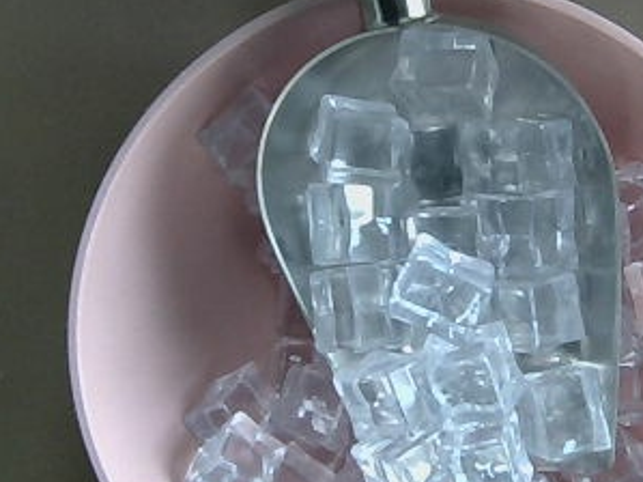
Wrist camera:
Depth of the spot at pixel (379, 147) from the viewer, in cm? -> About 27.9 centimeters
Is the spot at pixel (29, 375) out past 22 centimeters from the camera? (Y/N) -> Y
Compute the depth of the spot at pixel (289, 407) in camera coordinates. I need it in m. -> About 0.322 meters
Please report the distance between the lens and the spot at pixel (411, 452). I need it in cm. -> About 28.3 centimeters
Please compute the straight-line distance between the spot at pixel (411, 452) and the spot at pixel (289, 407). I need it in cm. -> About 5.4 centimeters
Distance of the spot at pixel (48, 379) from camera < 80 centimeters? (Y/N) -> Y
